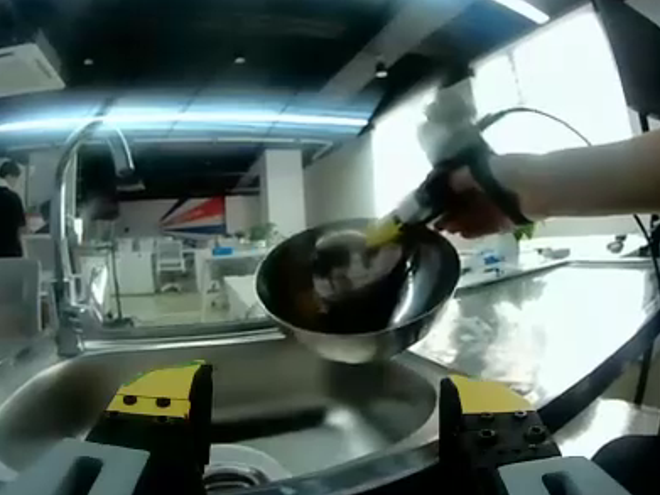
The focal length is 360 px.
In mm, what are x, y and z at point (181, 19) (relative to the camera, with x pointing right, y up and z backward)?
(-1149, 1730, -2158)

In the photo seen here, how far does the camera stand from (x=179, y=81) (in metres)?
3.02

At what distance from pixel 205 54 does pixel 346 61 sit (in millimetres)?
1307

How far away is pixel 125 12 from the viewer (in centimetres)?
190.9

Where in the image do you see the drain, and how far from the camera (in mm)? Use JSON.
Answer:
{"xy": [237, 468], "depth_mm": 370}

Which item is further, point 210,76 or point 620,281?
point 210,76

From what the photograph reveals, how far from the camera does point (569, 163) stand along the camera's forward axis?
27.8cm

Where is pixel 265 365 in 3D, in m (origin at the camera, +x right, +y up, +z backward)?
(-0.088, -0.164, -0.471)

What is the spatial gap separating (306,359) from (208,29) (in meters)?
2.82

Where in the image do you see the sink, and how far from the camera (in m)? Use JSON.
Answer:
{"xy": [286, 411], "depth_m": 0.467}

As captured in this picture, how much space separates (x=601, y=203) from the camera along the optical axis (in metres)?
0.27

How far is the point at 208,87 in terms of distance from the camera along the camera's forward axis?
3.19m

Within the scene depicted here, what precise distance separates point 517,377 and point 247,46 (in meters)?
3.12

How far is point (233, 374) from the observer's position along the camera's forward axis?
0.46 metres

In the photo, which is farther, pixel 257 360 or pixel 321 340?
pixel 257 360

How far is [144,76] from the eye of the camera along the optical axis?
2813 millimetres

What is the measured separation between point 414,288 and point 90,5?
2.90m

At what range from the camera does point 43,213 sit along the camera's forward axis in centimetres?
332.6

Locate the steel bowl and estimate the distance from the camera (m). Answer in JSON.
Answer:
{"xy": [358, 289], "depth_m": 0.372}
